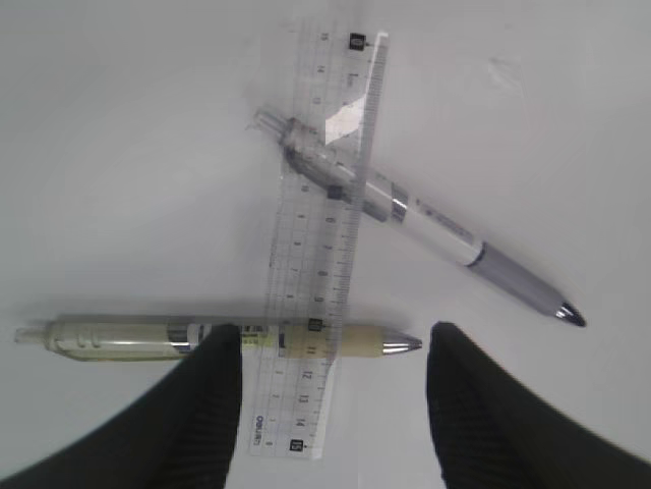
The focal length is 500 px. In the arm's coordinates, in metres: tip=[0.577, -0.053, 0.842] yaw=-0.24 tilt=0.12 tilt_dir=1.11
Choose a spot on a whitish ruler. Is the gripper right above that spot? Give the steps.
Whitish ruler: pixel (320, 246)
Spot straight below the gripper: (328, 270)
Offset right in the image ≈ -0.003 m
Offset up in the image ≈ 0.009 m
Image right, in the arm's axes = (cos(yaw), sin(yaw)) = (cos(-0.24), sin(-0.24)) = (0.971, -0.238)
Image up, in the arm's axes = (-sin(yaw), cos(yaw)) = (0.238, 0.971)
Move = offset right × image right + offset up × image up = -0.003 × (0.971, -0.238) + 0.009 × (0.238, 0.971) = (-0.001, 0.009) m
New position = tip + move = (0.577, -0.053) + (-0.001, 0.009) = (0.576, -0.044) m
Distance to move = √((-0.001)² + 0.009²) = 0.009 m
Lined up (within 0.02 m)? 0.009 < 0.02, so yes
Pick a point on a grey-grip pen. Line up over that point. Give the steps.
Grey-grip pen: pixel (437, 229)
Spot straight below the gripper: (328, 270)
Offset right in the image ≈ 0.039 m
Offset up in the image ≈ 0.016 m
Image right, in the arm's axes = (cos(yaw), sin(yaw)) = (cos(-0.24), sin(-0.24)) = (0.971, -0.238)
Image up, in the arm's axes = (-sin(yaw), cos(yaw)) = (0.238, 0.971)
Move = offset right × image right + offset up × image up = 0.039 × (0.971, -0.238) + 0.016 × (0.238, 0.971) = (0.042, 0.006) m
New position = tip + move = (0.577, -0.053) + (0.042, 0.006) = (0.619, -0.047) m
Distance to move = √(0.042² + 0.006²) = 0.042 m
Lined up to begin with (within 0.02 m)? 0.042 ≥ 0.02, so no
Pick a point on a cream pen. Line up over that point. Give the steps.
Cream pen: pixel (123, 334)
Spot straight below the gripper: (328, 270)
Offset right in the image ≈ -0.074 m
Offset up in the image ≈ -0.022 m
Image right, in the arm's axes = (cos(yaw), sin(yaw)) = (cos(-0.24), sin(-0.24)) = (0.971, -0.238)
Image up, in the arm's axes = (-sin(yaw), cos(yaw)) = (0.238, 0.971)
Move = offset right × image right + offset up × image up = -0.074 × (0.971, -0.238) + (-0.022) × (0.238, 0.971) = (-0.077, -0.004) m
New position = tip + move = (0.577, -0.053) + (-0.077, -0.004) = (0.500, -0.057) m
Distance to move = √((-0.077)² + (-0.004)²) = 0.077 m
Lined up to begin with (within 0.02 m)? 0.077 ≥ 0.02, so no
